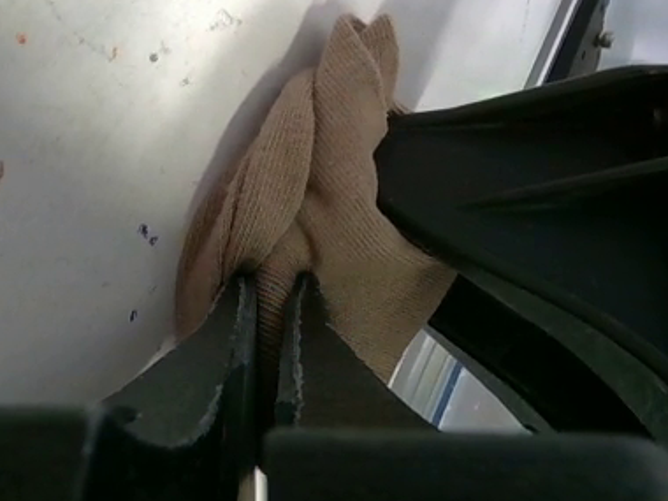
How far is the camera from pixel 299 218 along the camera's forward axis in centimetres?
14.5

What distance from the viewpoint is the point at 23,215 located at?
0.103 meters

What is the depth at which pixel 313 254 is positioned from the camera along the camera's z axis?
0.145m

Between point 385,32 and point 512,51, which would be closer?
point 385,32

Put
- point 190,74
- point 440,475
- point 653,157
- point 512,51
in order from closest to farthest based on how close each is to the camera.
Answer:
point 440,475
point 190,74
point 653,157
point 512,51

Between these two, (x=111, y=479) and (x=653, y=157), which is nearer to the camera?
(x=111, y=479)

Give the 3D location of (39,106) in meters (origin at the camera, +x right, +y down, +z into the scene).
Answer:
(-0.044, -0.021, 0.099)

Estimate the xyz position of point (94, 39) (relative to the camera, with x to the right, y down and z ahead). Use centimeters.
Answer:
(-3.8, -3.3, 10.4)

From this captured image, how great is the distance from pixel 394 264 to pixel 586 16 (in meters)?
0.316

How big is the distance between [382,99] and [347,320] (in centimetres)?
5.0

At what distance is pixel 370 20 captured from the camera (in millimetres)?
183

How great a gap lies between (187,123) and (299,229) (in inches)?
1.28

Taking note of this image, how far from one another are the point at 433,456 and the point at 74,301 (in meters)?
0.098

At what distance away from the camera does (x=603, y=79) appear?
0.150 meters

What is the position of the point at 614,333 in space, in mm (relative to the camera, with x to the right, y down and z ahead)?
(50, 15, 126)

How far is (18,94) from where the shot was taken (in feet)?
0.312

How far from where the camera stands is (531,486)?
0.032 m

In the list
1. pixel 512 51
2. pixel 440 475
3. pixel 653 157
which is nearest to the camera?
pixel 440 475

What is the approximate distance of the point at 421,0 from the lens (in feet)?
0.687

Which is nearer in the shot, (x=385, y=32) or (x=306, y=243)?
(x=306, y=243)

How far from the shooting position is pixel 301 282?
5.31 inches

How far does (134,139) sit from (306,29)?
5.7cm
